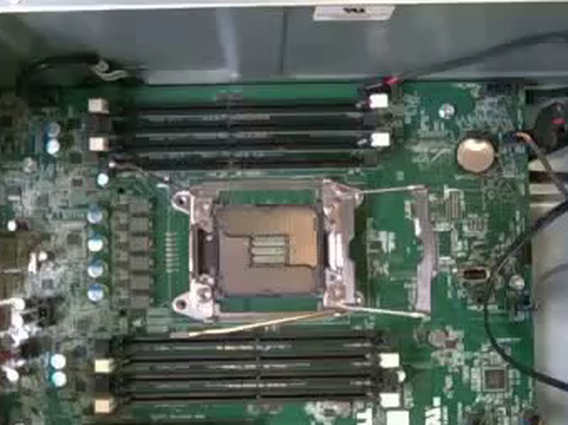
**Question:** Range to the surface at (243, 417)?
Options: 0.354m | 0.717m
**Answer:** 0.354m

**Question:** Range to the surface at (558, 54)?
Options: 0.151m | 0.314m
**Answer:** 0.314m

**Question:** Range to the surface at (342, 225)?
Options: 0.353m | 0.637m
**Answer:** 0.353m

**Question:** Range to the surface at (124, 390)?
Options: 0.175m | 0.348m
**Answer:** 0.348m

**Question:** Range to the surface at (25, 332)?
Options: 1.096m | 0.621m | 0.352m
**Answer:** 0.352m

